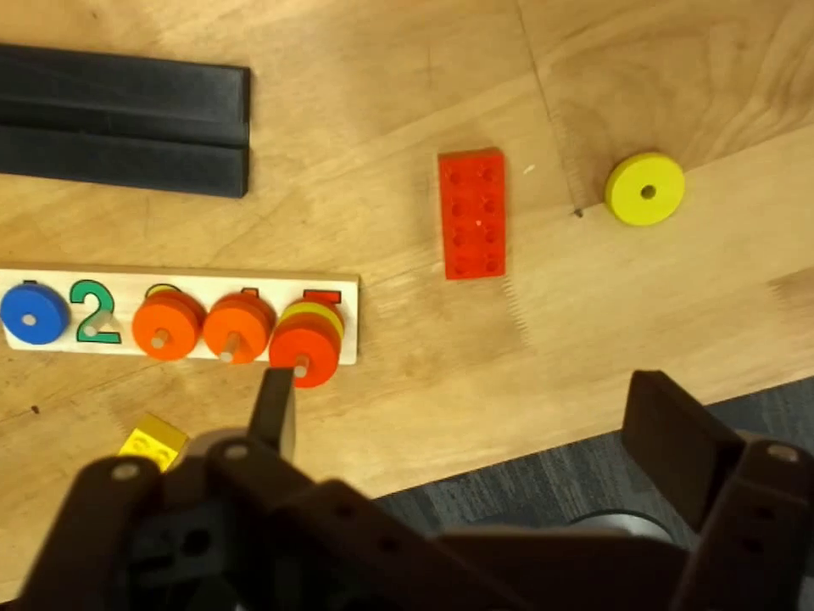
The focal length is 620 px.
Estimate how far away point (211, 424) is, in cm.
40.3
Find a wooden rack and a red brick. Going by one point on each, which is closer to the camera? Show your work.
Wooden rack: pixel (348, 326), depth ~ 35.2 cm
Red brick: pixel (473, 215), depth ~ 31.2 cm
Compare the depths: 31.2 < 35.2
Closer: red brick
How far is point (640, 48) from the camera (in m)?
0.289
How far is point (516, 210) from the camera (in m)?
0.327
